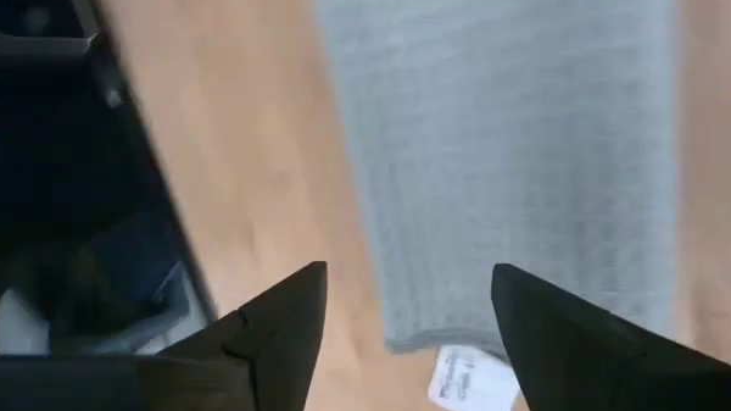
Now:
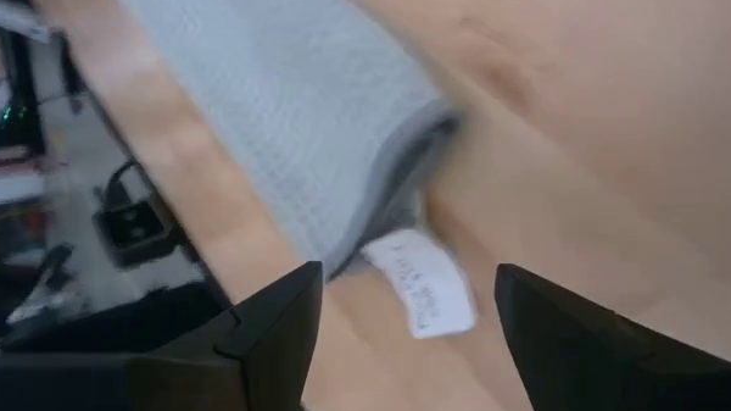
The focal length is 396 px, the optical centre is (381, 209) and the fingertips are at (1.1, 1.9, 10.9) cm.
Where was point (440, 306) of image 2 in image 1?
[471, 393]
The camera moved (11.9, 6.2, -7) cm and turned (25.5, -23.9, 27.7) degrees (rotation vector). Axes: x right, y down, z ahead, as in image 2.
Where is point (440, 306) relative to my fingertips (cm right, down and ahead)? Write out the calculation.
Match in image 1: (471, 393)
Lens distortion: small
With the camera's turn undone = (471, 393) rotated by (-25.5, 23.9, -27.7) degrees = (996, 624)
Shift in x = 996 - 440 = 556 px
Pixels from centre = 996 - 381 = 615 px
Depth = (focal length · move right - pixels from centre · move ahead) / shift = (396 · 11.9 - 615 · (-7)) / 556 = (4712.4 - (-4305)) / 556 = 9017.4 / 556 = 16.2 cm
Right of the camera = (x - centre x) · depth / focal length = (440 - 381) · 16.2 / 396 = 2.4 cm
Down from the camera = (y - centre y) · depth / focal length = (306 - 209) · 16.2 / 396 = 4.0 cm
Offset = (right, down, depth) - fingertips = (2.4, 4.0, 16.2) - (1.1, 1.9, 10.9) = (1.3, 2.1, 5.3) cm
If I closed now, would that point be between the fingertips? no
